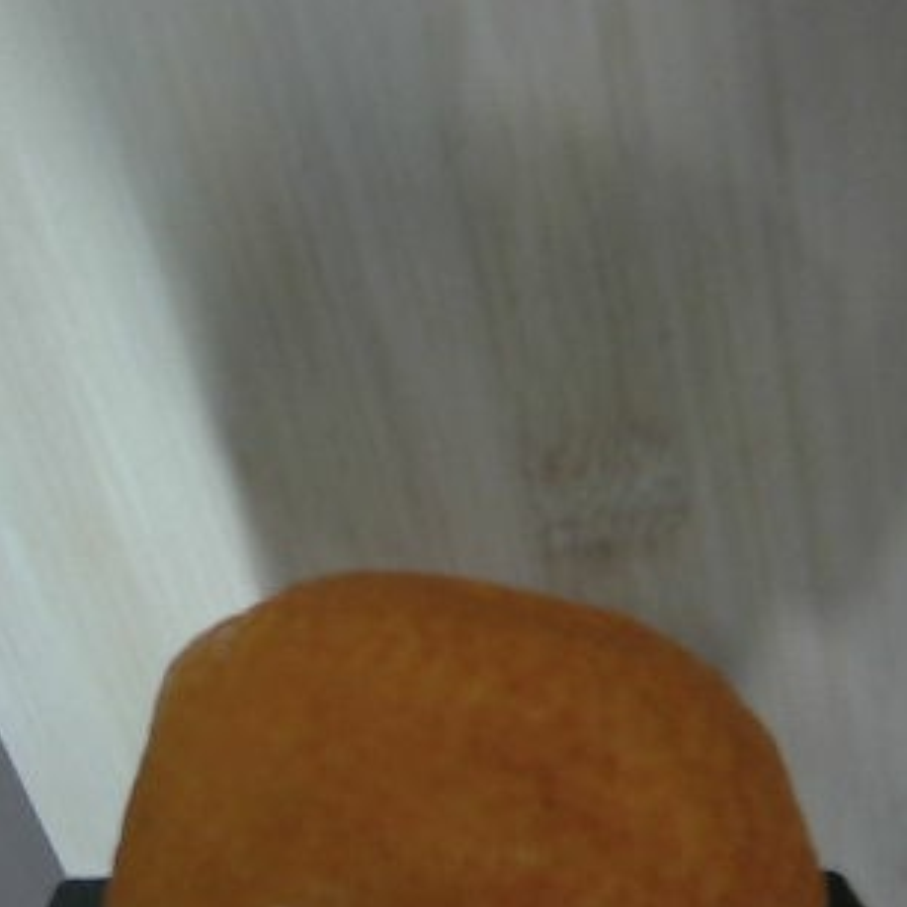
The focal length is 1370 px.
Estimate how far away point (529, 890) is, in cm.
11.9
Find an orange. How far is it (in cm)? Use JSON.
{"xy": [466, 881], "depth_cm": 11.9}
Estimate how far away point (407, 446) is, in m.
0.176
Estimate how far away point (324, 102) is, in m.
0.156
